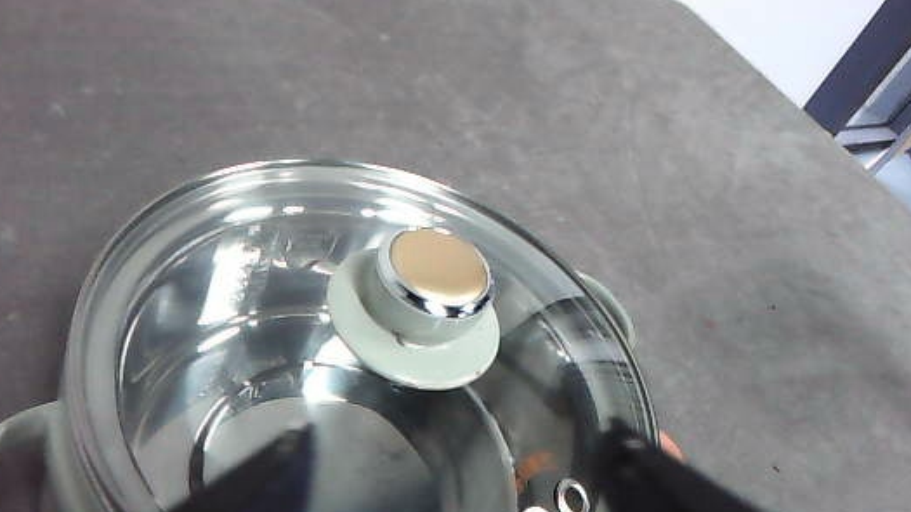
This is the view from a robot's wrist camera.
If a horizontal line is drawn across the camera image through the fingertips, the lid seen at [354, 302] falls above it.
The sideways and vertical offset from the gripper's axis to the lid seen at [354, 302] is 39 millimeters to the left and 37 millimeters down.
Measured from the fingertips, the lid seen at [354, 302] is 167 millimeters away.
